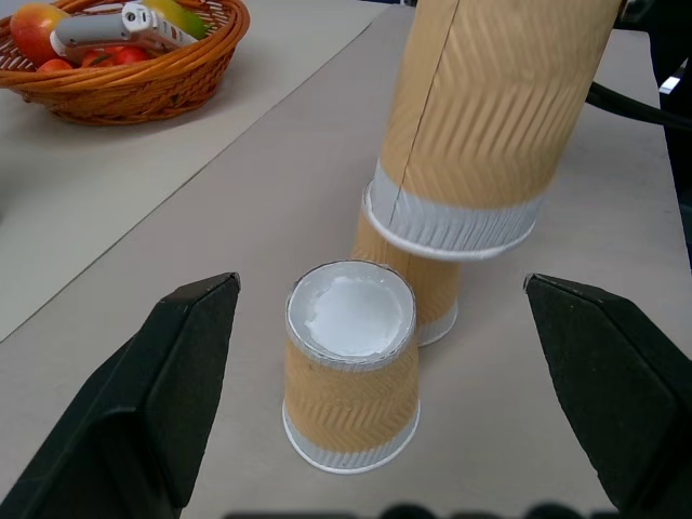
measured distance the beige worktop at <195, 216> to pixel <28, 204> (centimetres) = 14
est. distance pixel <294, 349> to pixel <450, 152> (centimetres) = 9
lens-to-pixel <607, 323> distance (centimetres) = 7
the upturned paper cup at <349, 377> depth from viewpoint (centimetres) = 15
